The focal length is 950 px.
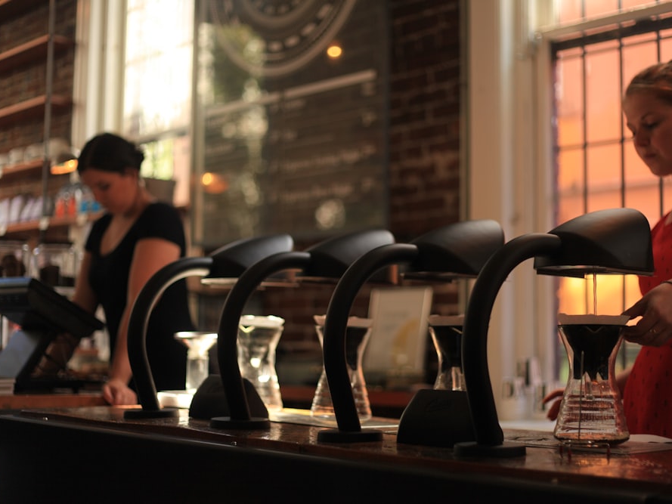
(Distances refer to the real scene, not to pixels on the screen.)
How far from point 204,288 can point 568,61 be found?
2.33m

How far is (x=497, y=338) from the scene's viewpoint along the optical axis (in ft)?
12.4

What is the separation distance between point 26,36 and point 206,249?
162cm

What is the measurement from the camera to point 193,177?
5.35 m

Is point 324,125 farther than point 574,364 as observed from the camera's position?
Yes

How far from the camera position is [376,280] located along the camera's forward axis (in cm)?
158

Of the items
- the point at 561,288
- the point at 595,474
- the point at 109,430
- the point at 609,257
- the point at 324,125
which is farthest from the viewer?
the point at 324,125

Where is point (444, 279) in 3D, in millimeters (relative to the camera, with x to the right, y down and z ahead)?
(172, 44, 1493)

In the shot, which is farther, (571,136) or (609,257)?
(571,136)

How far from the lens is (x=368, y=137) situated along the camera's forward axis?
172 inches

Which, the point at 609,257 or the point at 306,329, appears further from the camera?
the point at 306,329

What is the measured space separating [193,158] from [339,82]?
4.03 ft

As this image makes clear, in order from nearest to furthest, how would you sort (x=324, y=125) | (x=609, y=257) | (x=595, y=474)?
(x=595, y=474) < (x=609, y=257) < (x=324, y=125)

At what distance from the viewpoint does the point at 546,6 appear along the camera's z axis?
12.8 ft

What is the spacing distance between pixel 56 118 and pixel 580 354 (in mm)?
5428

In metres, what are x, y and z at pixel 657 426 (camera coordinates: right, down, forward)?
(0.67, 0.36, 1.97)

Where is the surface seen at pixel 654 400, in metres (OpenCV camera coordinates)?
(0.67, 0.31, 1.98)

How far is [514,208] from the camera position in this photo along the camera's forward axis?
3.85 meters

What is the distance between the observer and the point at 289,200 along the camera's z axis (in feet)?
15.6

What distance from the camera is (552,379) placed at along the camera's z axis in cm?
380

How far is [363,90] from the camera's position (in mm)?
4389

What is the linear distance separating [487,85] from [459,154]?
0.32m

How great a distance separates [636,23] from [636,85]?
1.74 m
